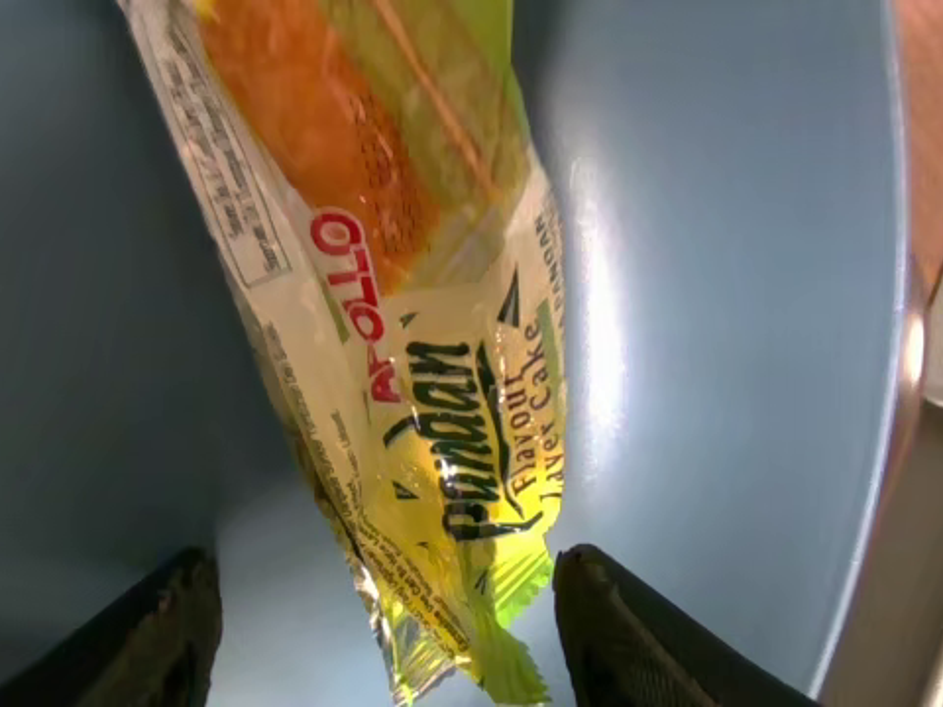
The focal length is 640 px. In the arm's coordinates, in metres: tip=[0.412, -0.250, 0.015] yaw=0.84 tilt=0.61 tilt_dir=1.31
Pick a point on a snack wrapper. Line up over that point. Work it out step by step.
Snack wrapper: at (295, 169)
Going straight down, the gripper lands at: (375, 580)
Error right in the image ≈ -0.012 m
Error up in the image ≈ 0.058 m
Image right, in the arm's axes = (cos(yaw), sin(yaw)) = (cos(0.84), sin(0.84)) = (0.667, 0.745)
Image up, in the arm's axes = (-sin(yaw), cos(yaw)) = (-0.745, 0.667)
Move = error right × image right + error up × image up = -0.012 × (0.667, 0.745) + 0.058 × (-0.745, 0.667) = (-0.051, 0.030) m
New position = tip + move = (0.412, -0.250) + (-0.051, 0.030) = (0.361, -0.220) m
Length of the move = √((-0.051)² + 0.030²) = 0.059 m
Lined up to begin with (within 0.02 m)? 0.059 ≥ 0.02, so no
